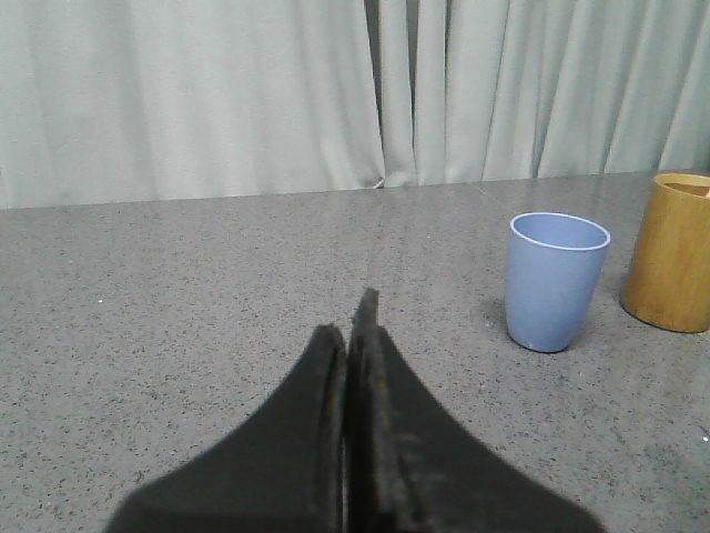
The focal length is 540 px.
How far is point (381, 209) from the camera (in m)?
0.78
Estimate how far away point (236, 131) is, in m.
0.78
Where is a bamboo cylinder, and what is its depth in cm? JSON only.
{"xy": [673, 251], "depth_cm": 48.3}
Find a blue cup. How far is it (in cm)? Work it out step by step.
Position in the image: (555, 281)
Endpoints: (548, 352), (562, 214)
Span in pixels = sqrt((562 - 548)**2 + (352 - 214)**2) = 139 px
Real span ~ 12.1 cm
Distance = focal length * real span / span in pixels = 540 * 12.1 / 139 = 47.0 cm
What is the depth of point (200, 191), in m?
0.80
